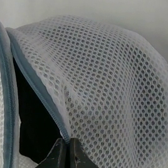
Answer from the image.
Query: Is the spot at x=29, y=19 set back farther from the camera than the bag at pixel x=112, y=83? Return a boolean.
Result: true
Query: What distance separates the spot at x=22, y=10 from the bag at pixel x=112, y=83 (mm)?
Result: roughly 266 millimeters
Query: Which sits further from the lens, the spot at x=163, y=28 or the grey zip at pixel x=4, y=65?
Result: the spot at x=163, y=28
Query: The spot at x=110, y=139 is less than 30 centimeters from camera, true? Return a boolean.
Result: true
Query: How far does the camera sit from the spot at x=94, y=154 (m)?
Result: roughly 0.153 meters
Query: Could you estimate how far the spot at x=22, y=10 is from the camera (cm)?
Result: roughly 38.3 centimeters
